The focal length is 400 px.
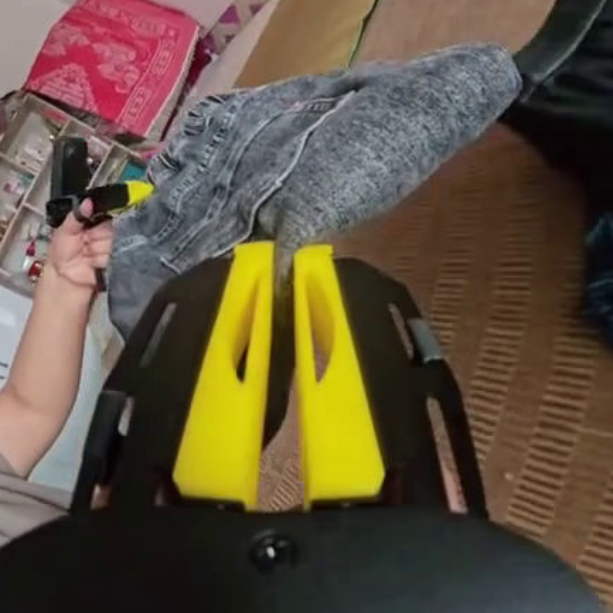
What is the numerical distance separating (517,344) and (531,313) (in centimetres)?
2.7

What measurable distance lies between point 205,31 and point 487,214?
2.71 meters

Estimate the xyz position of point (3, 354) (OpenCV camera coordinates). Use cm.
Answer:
(-171.4, 32.8, 193.4)

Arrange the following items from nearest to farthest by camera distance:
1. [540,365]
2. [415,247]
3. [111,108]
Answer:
[540,365]
[415,247]
[111,108]

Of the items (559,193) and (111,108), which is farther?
(111,108)

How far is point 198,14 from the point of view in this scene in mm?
2124

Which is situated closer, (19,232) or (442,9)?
(442,9)

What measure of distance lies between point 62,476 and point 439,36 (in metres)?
2.83

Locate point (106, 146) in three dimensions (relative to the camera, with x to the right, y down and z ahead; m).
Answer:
(-1.359, -1.055, 2.403)

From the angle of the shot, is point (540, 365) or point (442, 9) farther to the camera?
point (442, 9)

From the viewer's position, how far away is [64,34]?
6.350 feet

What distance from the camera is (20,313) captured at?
76.96 inches

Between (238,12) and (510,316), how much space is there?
251.8 centimetres

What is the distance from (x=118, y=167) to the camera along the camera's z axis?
255.6cm

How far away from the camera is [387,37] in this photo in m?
0.64

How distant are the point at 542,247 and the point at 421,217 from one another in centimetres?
15.4

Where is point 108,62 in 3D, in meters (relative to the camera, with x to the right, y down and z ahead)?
(-1.265, -1.515, 2.084)

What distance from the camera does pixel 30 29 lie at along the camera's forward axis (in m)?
2.16

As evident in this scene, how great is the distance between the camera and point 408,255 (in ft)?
1.40

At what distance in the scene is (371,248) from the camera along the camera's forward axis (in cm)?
47.7

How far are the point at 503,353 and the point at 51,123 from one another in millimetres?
3075

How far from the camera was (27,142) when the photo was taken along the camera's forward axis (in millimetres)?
2248

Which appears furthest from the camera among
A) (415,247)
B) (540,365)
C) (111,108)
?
(111,108)
